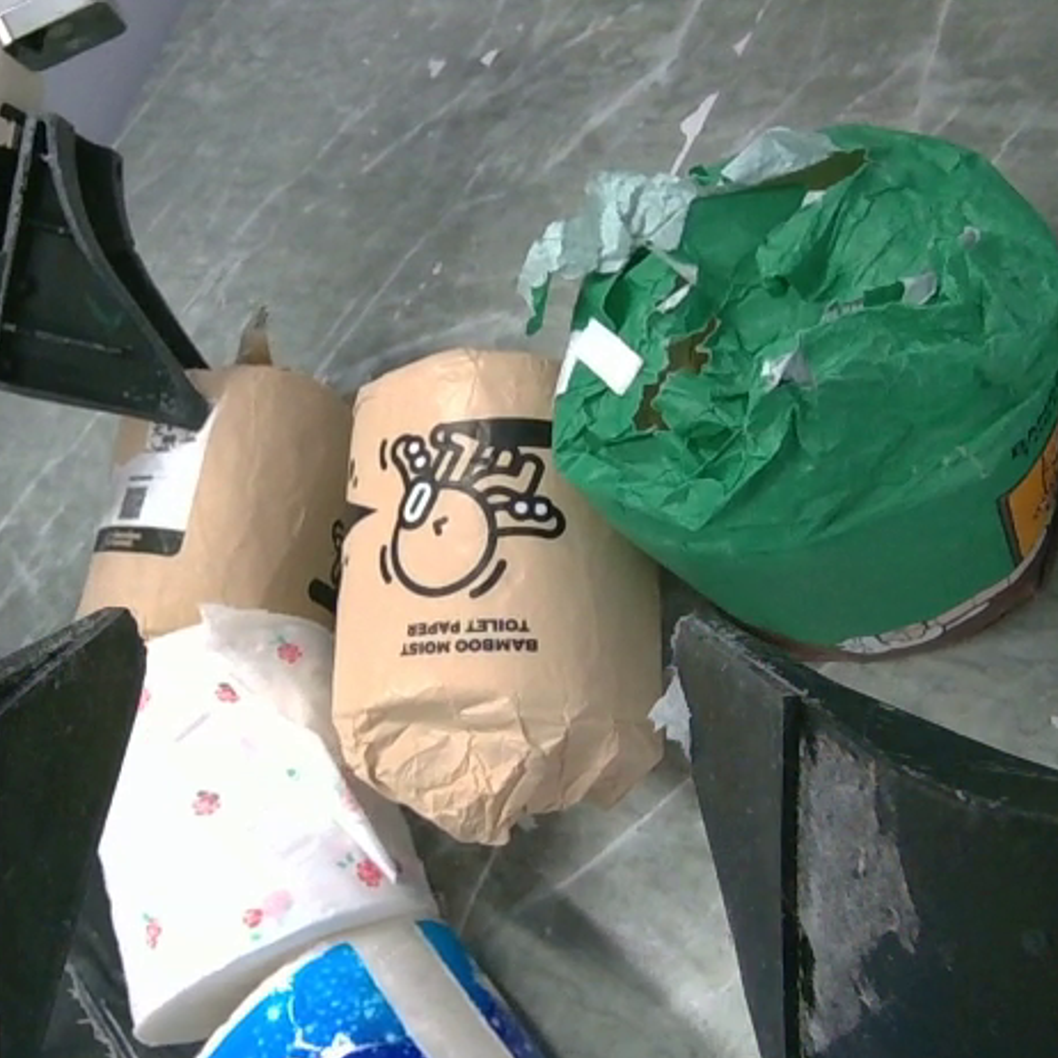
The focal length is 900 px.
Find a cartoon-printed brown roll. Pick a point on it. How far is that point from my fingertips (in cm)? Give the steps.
Where the fingertips would meet: at (422, 620), depth ~ 14.9 cm
Cartoon-printed brown roll: at (498, 614), depth ~ 25.2 cm
Forward = object depth - fingertip depth = 25.2 - 14.9 = 10.3 cm
Right of the fingertips ~ 1.9 cm
Down from the fingertips ~ 1.0 cm
Distance = sqrt(forward**2 + right**2 + down**2) = sqrt(10.3**2 + 1.9**2 + 1.0**2) = 10.5 cm
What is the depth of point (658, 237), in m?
0.215
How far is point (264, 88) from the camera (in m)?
0.594
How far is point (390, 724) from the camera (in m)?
0.263
